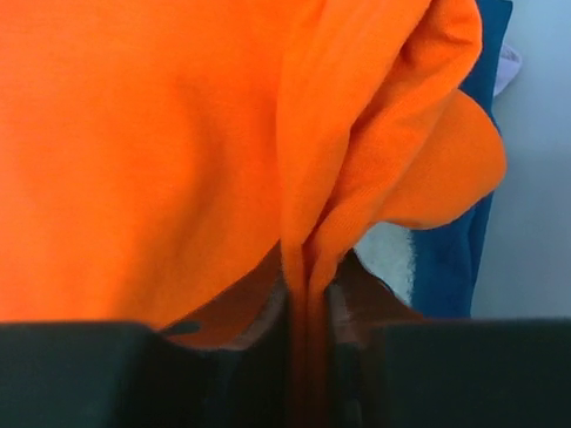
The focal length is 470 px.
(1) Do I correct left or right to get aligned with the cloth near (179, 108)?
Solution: The side of the gripper that the cloth near (179, 108) is on is the left.
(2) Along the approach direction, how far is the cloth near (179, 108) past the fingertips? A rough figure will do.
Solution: The fingertips would draw even with the cloth near (179, 108) after a forward move of 3 cm.
